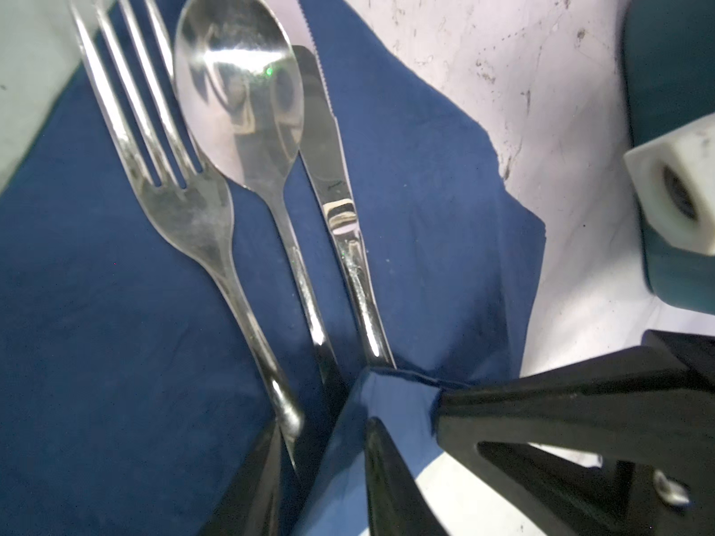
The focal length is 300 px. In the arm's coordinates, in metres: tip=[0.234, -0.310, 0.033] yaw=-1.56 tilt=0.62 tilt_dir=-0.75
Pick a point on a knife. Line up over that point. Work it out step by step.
Knife: at (321, 148)
Where the gripper would land: (307, 417)
Error right in the picture: about 0.005 m
Error up in the picture: about 0.087 m
Picture right, in the arm's axes = (cos(yaw), sin(yaw)) = (cos(-1.56), sin(-1.56)) = (0.011, -1.000)
Picture up, in the arm's axes = (-sin(yaw), cos(yaw)) = (1.000, 0.011)
Move = error right * picture right + error up * picture up = 0.005 * (0.011, -1.000) + 0.087 * (1.000, 0.011) = (0.087, -0.004) m
Goal = tip + move = (0.234, -0.310) + (0.087, -0.004) = (0.321, -0.314) m
Length of the move = sqrt(0.087^2 + (-0.004)^2) = 0.087 m
Lined up before moving (within 0.02 m)? 0.087 >= 0.02, so no
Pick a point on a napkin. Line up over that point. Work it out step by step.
Napkin: at (88, 410)
Where the gripper would land: (307, 417)
Error right in the picture: about -0.061 m
Error up in the picture: about 0.017 m
Picture right, in the arm's axes = (cos(yaw), sin(yaw)) = (cos(-1.56), sin(-1.56)) = (0.011, -1.000)
Picture up, in the arm's axes = (-sin(yaw), cos(yaw)) = (1.000, 0.011)
Move = error right * picture right + error up * picture up = -0.061 * (0.011, -1.000) + 0.017 * (1.000, 0.011) = (0.016, 0.061) m
Goal = tip + move = (0.234, -0.310) + (0.016, 0.061) = (0.250, -0.249) m
Length of the move = sqrt(0.016^2 + 0.061^2) = 0.063 m
Lined up before moving (within 0.02 m)? 0.063 >= 0.02, so no
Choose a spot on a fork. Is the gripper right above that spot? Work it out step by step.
Fork: at (189, 215)
Where the gripper would land: (307, 417)
Error right in the picture: about -0.036 m
Error up in the picture: about 0.064 m
Picture right, in the arm's axes = (cos(yaw), sin(yaw)) = (cos(-1.56), sin(-1.56)) = (0.011, -1.000)
Picture up, in the arm's axes = (-sin(yaw), cos(yaw)) = (1.000, 0.011)
Move = error right * picture right + error up * picture up = -0.036 * (0.011, -1.000) + 0.064 * (1.000, 0.011) = (0.064, 0.037) m
Goal = tip + move = (0.234, -0.310) + (0.064, 0.037) = (0.298, -0.273) m
Length of the move = sqrt(0.064^2 + 0.037^2) = 0.074 m
Lined up (within 0.02 m)? 0.074 >= 0.02, so no
